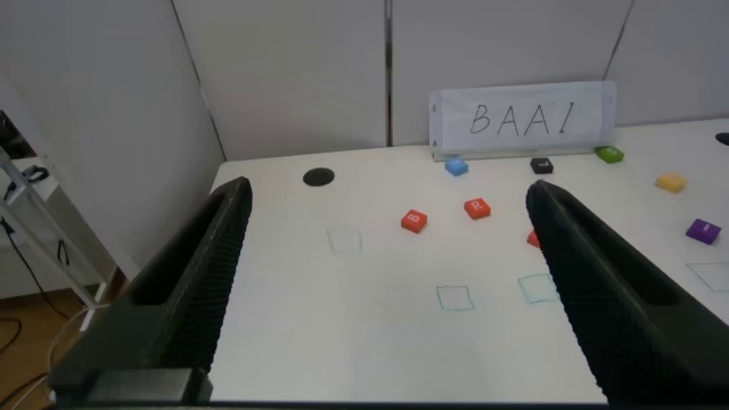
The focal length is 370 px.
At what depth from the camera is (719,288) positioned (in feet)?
1.50

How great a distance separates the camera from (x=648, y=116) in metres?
0.75

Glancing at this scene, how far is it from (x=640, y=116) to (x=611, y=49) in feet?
0.61

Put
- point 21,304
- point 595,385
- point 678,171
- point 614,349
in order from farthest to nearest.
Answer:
point 21,304 > point 678,171 > point 595,385 > point 614,349

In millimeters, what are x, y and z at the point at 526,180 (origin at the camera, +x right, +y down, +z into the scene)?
(295, -41, 639)

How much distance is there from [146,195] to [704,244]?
2.693 feet

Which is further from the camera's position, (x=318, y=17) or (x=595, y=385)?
(x=318, y=17)

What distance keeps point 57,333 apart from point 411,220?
149.9cm

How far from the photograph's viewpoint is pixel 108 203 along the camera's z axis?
0.49 m

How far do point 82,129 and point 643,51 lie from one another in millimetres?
896

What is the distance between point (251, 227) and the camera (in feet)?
1.95

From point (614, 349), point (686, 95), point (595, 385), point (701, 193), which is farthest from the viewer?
point (686, 95)

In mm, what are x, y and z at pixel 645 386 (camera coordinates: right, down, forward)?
(56, 36, 71)

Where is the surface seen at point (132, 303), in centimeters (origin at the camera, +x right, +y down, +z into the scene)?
(-4.7, 2.1, 7.6)

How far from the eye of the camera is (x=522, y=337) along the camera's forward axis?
424 mm

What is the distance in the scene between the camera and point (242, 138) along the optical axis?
753mm

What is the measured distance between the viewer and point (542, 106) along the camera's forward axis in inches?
26.56

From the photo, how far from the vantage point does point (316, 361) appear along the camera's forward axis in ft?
1.37

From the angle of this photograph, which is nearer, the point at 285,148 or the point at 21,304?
the point at 285,148

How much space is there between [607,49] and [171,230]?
32.88 inches

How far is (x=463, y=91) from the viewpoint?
0.67 meters

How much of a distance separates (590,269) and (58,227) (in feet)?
4.98

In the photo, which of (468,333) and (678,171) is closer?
(468,333)
